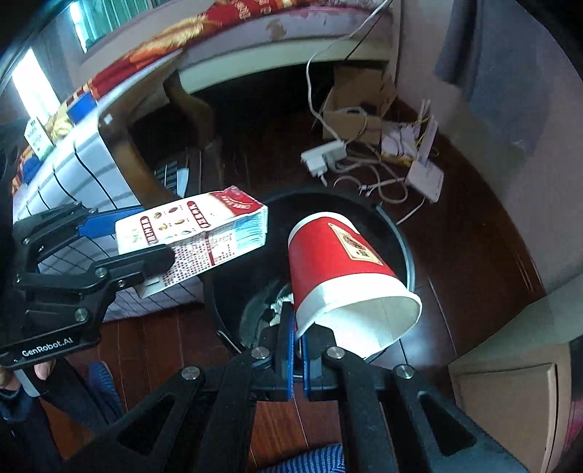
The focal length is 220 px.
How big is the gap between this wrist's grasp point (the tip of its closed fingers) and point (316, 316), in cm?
4.3

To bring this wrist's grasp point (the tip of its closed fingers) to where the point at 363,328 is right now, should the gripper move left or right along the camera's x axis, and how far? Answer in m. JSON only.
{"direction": "right", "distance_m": 0.044}

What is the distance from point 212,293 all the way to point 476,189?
760 mm

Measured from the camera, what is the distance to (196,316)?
0.48 meters

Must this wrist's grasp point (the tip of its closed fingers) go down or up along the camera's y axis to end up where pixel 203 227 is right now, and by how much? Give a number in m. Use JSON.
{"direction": "up", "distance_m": 0.051}

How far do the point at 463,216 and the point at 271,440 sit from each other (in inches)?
29.59

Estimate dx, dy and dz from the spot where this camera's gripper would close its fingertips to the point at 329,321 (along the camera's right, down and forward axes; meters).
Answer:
(0.022, 0.010, 0.009)

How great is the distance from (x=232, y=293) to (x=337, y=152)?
0.51 meters

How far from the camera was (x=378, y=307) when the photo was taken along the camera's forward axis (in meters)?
0.13

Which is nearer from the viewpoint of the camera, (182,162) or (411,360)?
(411,360)

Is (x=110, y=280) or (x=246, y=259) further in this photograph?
(x=246, y=259)

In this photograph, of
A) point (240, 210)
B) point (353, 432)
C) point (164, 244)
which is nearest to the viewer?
point (353, 432)

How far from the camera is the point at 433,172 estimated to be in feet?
1.80

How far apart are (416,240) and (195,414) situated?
56.9 cm

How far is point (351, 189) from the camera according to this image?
1.936 ft

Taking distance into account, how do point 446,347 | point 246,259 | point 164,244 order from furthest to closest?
point 446,347 → point 246,259 → point 164,244

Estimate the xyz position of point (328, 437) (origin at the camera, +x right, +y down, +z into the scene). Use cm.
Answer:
(7.0, 37.6, 32.6)

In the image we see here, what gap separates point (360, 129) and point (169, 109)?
0.64 meters

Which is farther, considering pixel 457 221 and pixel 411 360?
pixel 457 221

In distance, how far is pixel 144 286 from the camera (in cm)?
11.7

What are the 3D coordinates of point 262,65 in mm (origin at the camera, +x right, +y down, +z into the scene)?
(-102, -611, 545)

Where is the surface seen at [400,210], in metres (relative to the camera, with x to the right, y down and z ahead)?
(0.287, -0.106, 0.543)

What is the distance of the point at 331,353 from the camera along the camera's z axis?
0.258ft

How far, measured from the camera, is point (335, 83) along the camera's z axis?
0.70 metres

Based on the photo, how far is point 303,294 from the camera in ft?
0.34

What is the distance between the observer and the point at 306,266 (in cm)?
11.4

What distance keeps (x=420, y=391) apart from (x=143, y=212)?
0.19 m
